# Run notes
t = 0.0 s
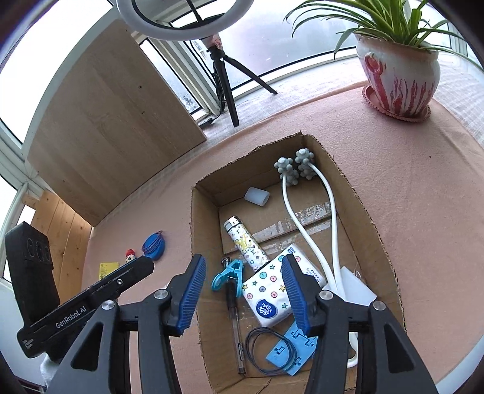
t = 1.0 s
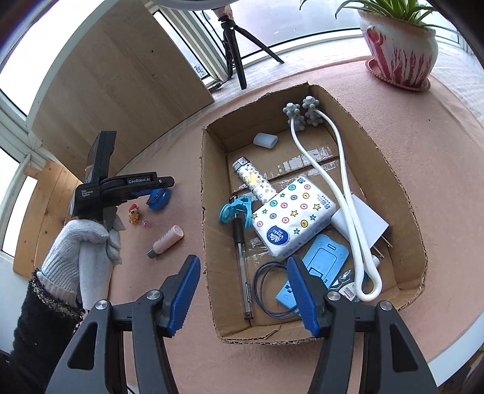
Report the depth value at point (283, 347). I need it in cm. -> 14.6
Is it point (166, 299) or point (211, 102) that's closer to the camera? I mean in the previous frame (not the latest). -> point (166, 299)
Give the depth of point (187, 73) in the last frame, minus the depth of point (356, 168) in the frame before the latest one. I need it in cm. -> 11.6
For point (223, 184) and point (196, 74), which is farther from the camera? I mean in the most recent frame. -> point (196, 74)
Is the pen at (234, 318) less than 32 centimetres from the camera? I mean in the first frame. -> Yes
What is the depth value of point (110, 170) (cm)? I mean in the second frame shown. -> 48.7
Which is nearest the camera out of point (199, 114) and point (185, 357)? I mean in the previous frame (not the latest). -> point (185, 357)
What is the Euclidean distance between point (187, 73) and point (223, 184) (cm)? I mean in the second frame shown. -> 31.2
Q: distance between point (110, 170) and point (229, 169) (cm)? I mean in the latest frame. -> 47.2
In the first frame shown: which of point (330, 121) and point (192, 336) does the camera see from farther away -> point (330, 121)
